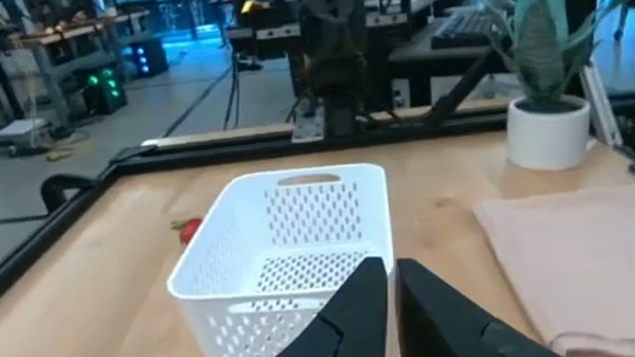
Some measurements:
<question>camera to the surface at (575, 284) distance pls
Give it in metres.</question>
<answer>approx. 0.36 m</answer>
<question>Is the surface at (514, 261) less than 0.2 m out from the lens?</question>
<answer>no</answer>
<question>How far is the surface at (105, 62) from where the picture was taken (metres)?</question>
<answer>approx. 4.69 m</answer>
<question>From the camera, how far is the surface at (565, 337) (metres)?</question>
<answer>approx. 0.31 m</answer>
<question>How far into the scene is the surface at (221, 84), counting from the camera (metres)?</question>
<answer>approx. 4.76 m</answer>
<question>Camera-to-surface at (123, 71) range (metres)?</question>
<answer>approx. 4.87 m</answer>
